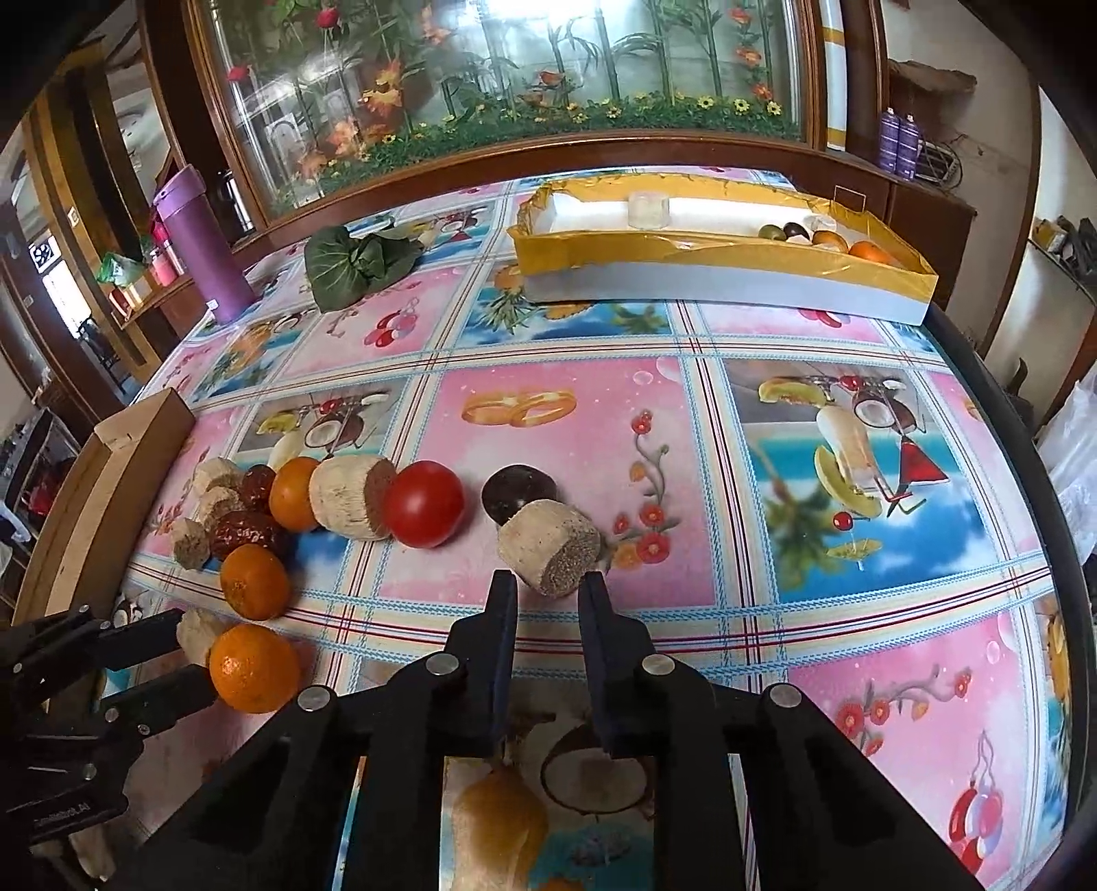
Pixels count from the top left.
<question>Tell me the width of the red tomato near (424, 499) in the real world. Reply in plain English.</question>
<answer>Around 2.8cm, I'd say.</answer>
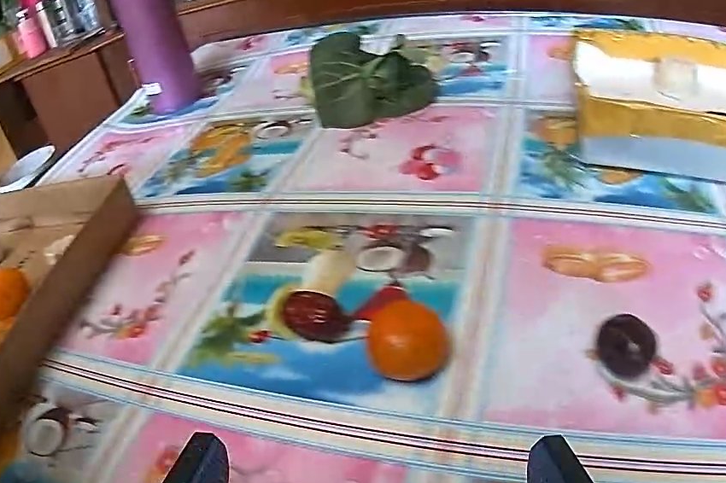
<question>Tell me the width of the orange near (409, 339) in the real world. Reply in plain English.</question>
<answer>Around 3.3cm, I'd say.</answer>
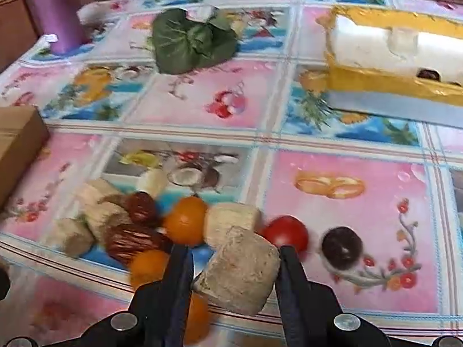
<question>Tell me the width of the beige chunk near (236, 280) in the real world. Reply in plain English.</question>
<answer>Around 2.1cm, I'd say.</answer>
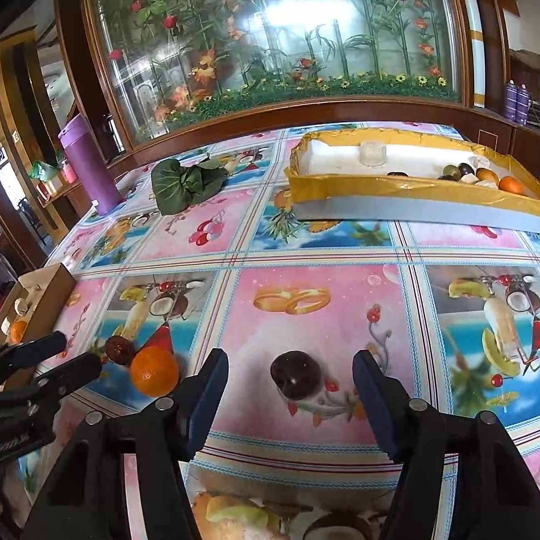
<question>Tell me the width of the dark round fruit near (293, 370) in the real world. Reply in plain English.</question>
<answer>Around 2.4cm, I'd say.</answer>
